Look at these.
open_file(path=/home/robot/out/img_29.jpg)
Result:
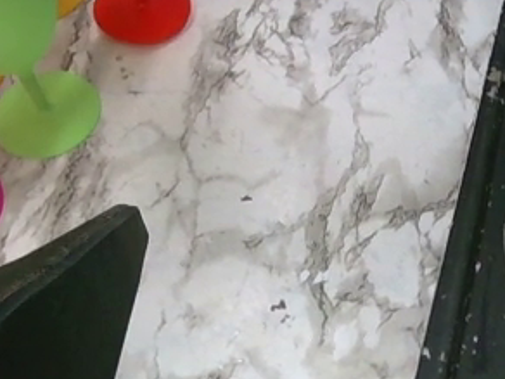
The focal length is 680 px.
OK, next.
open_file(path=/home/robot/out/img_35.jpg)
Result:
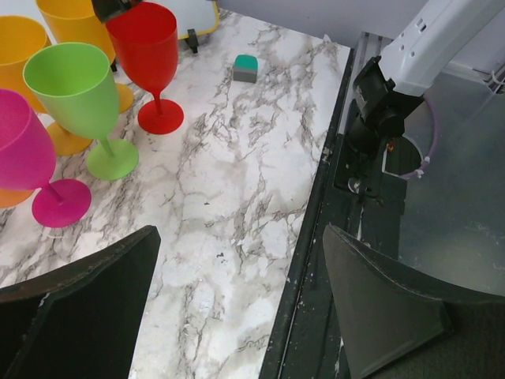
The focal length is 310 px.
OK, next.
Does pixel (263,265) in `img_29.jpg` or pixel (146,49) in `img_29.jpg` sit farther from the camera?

Pixel (146,49) in `img_29.jpg`

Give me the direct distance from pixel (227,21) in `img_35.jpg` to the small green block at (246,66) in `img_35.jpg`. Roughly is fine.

Around 7 inches

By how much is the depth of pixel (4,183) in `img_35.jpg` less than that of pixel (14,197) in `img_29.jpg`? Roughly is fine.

7 inches

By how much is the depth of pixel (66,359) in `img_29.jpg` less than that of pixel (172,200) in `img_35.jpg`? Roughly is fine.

13 inches

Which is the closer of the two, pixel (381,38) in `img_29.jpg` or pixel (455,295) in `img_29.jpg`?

Pixel (455,295) in `img_29.jpg`

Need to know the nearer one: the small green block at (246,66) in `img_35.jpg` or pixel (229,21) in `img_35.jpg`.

The small green block at (246,66) in `img_35.jpg`

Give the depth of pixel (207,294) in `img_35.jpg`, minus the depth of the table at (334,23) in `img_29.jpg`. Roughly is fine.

-6 inches

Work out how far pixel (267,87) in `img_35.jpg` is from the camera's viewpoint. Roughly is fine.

Around 23 inches

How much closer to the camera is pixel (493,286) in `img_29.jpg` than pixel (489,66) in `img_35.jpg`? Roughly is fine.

8 inches

